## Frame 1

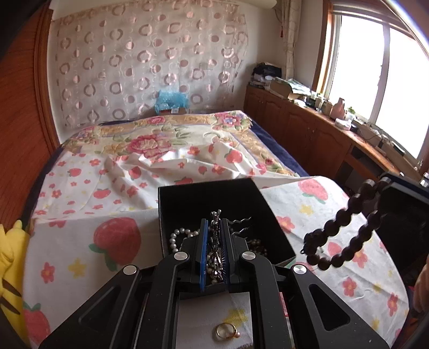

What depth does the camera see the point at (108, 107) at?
It's 1413 mm away.
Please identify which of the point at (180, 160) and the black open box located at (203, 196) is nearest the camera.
Looks like the black open box located at (203, 196).
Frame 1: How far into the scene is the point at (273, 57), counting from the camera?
I'd estimate 1613 mm.
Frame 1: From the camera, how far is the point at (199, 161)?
The point at (199, 161) sits about 682 mm away.
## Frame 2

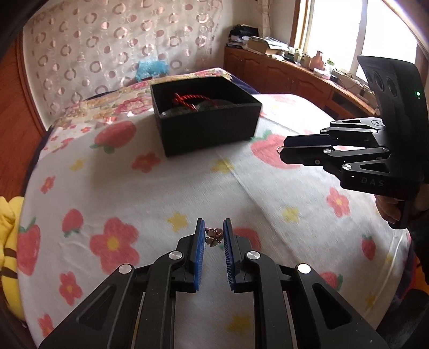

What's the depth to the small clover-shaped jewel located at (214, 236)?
Maybe 123 mm.
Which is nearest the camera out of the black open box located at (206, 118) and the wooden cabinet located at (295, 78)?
The black open box is closer to the camera.
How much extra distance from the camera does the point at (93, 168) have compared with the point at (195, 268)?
It's 102 mm deeper.
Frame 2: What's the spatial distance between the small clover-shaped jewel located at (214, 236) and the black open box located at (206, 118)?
I'd say 119 mm.
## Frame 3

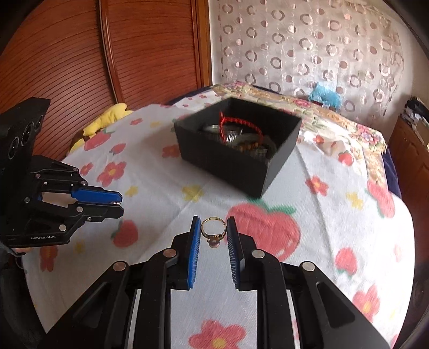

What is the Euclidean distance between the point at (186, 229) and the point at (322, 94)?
I'd say 1943 mm.
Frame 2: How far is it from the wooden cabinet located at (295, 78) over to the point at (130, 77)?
Around 1716 mm, point to point.
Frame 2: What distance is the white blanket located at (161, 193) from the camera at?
Close to 159 mm.
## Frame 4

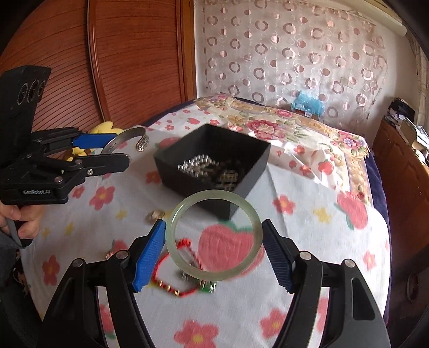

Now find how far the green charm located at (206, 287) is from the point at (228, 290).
Roughly 24 mm.
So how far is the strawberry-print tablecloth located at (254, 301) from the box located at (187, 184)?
My estimate is 158 mm.
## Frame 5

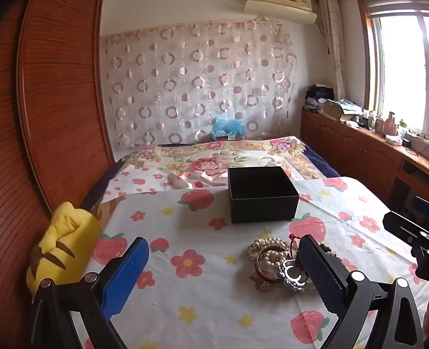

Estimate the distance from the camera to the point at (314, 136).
Roughly 1903 mm.
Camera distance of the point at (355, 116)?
Looks like 1371 mm.
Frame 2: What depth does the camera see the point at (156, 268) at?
Somewhere near 67 mm.
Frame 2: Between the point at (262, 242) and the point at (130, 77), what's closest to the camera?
It's the point at (262, 242).
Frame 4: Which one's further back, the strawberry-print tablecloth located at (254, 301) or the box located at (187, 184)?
The more distant is the box.
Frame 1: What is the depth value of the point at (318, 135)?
The point at (318, 135) sits about 1134 mm away.
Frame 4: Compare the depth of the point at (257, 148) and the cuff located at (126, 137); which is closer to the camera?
The nearer one is the cuff located at (126, 137).
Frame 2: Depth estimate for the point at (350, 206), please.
161 mm.
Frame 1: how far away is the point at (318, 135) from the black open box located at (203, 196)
About 1338 mm, straight-line.
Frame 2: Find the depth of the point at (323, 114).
The depth is 327 mm.
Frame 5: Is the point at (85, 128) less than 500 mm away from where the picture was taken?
No.
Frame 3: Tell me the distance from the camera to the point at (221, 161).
Estimated at 175 mm.
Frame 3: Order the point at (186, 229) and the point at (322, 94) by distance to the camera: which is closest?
The closer one is the point at (186, 229).
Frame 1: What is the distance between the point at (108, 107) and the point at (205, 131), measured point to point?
The distance is about 1268 mm.
